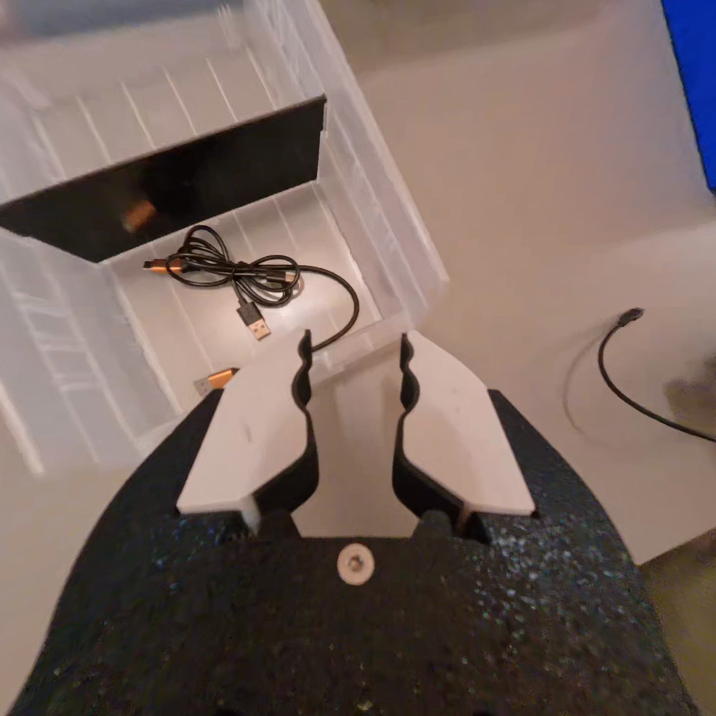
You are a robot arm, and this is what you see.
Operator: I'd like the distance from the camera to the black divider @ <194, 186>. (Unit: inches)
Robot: It's about 7.9 in away.
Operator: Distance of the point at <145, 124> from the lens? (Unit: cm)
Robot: Maybe 24.0 cm.
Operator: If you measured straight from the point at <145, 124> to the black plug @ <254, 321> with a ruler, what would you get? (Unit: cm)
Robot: roughly 18.0 cm
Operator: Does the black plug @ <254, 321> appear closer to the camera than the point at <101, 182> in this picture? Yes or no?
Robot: No.
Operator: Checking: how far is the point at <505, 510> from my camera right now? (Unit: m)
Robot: Maybe 0.061 m.
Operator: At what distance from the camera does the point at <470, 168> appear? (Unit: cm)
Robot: I'd estimate 27.4 cm.
